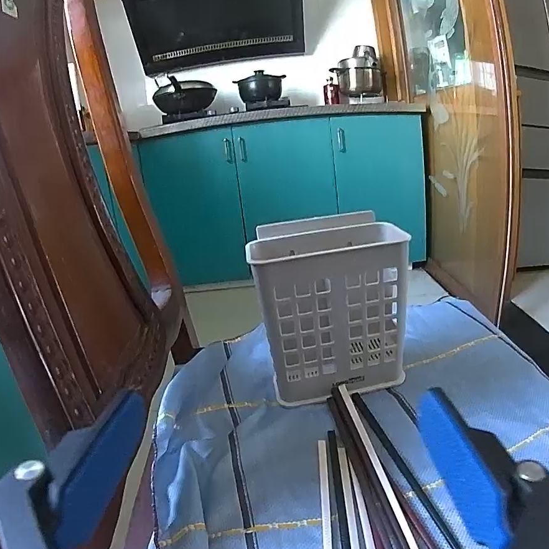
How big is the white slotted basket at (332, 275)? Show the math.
True size ≈ 17.9 cm
Opposite edges: (322, 217), (357, 391)
Apparent size = √((357 − 322)² + (391 − 217)²) = 177 px
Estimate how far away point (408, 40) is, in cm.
152.4
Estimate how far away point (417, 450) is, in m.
0.29
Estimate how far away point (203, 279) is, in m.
1.77
